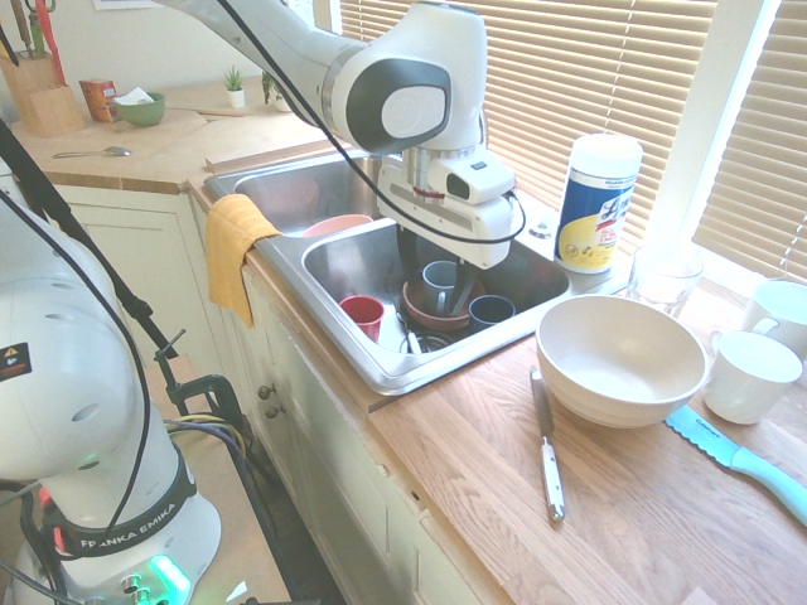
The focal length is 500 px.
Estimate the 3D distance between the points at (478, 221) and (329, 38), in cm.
23.5
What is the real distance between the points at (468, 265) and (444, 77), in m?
0.214
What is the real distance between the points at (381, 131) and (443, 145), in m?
0.092
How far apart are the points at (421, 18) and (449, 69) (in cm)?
5.0
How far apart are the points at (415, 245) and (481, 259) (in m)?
0.128
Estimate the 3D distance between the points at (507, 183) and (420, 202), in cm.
11.6
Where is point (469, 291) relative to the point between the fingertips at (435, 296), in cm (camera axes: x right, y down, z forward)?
4.0, -0.6, -4.7
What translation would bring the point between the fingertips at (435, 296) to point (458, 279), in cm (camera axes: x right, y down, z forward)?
2.4, -2.1, -6.4
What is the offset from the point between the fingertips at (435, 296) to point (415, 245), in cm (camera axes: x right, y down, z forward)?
-2.8, -6.9, -1.3
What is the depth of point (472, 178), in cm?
50.8
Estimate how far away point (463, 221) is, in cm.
55.8
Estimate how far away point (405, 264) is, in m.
0.675
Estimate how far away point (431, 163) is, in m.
0.523
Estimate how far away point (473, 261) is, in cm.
58.0
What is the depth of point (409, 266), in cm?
67.1
